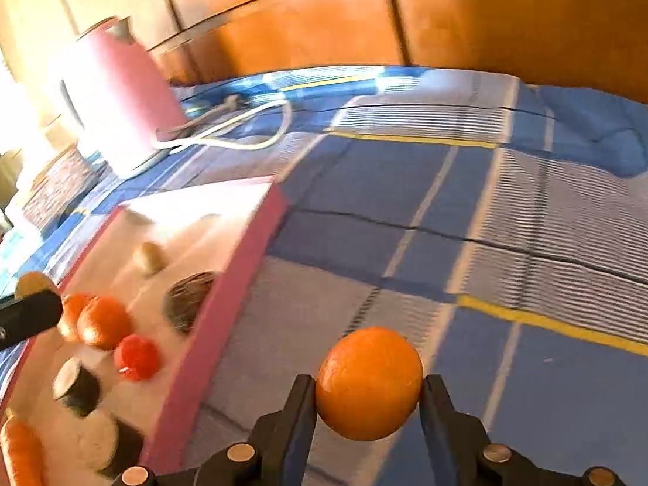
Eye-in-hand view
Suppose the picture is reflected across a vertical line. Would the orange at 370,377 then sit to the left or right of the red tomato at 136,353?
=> Left
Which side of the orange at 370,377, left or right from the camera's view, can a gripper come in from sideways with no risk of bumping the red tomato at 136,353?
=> Right
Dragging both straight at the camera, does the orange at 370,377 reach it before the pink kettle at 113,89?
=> Yes
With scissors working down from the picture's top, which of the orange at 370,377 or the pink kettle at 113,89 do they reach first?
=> The pink kettle
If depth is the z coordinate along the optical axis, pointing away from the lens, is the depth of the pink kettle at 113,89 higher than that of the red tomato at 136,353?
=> Yes
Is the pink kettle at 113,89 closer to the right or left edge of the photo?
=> Left
